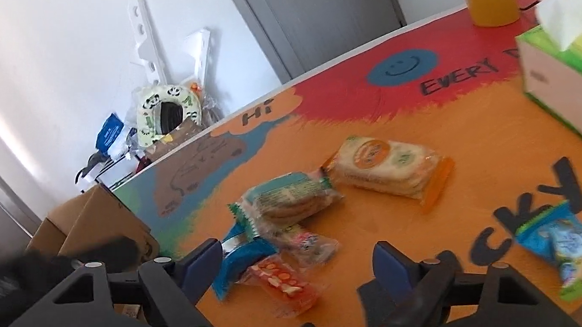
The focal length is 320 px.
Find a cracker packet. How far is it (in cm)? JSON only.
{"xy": [389, 167], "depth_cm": 21.5}
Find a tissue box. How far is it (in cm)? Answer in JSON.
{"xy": [559, 80], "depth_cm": 16.2}
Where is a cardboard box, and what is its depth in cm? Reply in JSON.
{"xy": [94, 217], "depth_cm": 24.1}
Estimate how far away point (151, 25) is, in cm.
156.5
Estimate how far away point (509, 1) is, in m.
0.303
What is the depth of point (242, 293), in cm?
22.4
